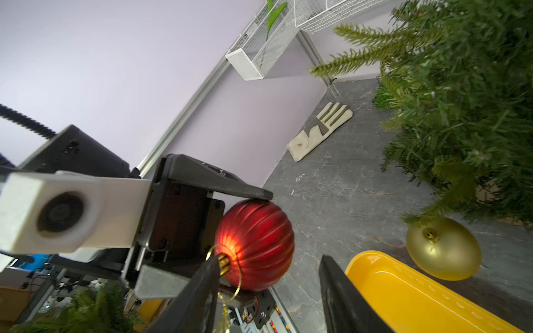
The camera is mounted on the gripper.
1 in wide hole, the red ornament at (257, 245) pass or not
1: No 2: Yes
1
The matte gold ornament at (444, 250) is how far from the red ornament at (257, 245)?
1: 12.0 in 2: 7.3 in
2
